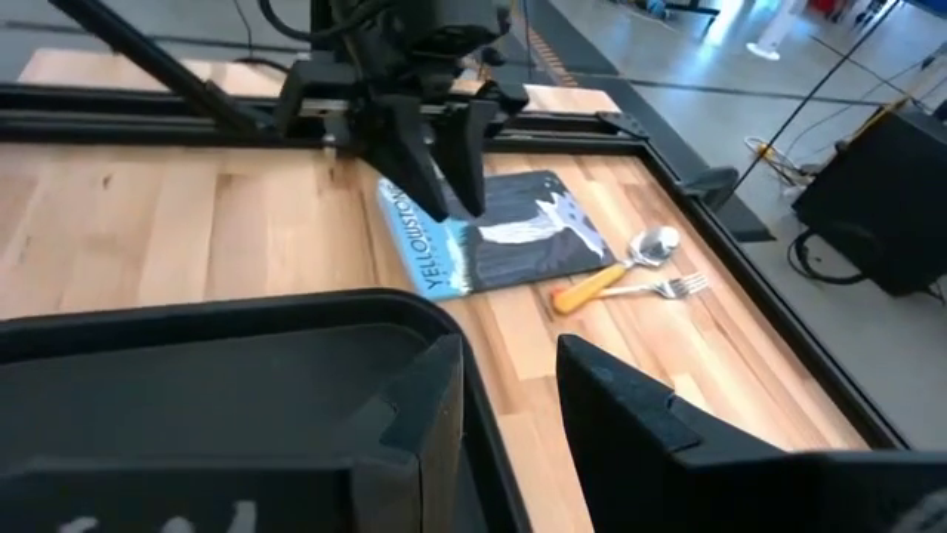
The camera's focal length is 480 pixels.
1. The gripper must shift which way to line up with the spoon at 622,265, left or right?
right
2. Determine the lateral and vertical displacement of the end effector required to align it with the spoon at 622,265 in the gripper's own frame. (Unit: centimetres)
right by 14.2, down by 11.0
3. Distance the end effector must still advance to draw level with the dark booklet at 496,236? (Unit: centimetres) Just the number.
36.0
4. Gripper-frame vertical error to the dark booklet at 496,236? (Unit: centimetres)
down by 8.1
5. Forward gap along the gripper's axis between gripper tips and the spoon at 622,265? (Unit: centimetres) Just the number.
35.5
